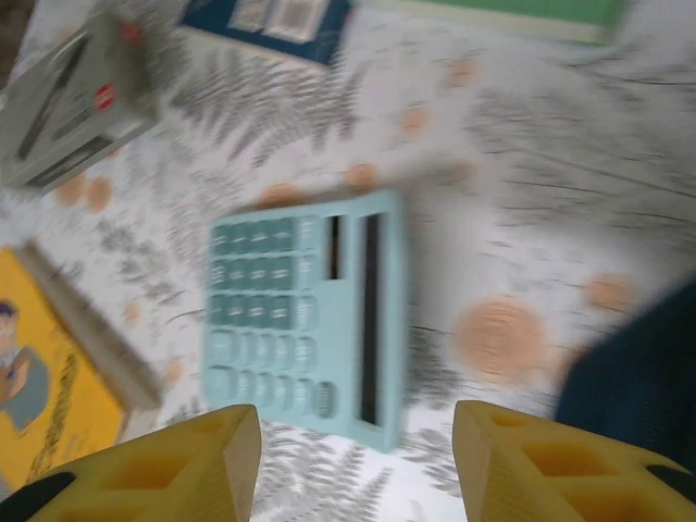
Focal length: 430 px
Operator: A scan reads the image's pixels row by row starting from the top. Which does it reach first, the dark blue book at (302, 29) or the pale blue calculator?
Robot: the dark blue book
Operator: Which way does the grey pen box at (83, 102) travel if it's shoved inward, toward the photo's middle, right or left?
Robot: right
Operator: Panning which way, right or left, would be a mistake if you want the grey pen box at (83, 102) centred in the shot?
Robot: right
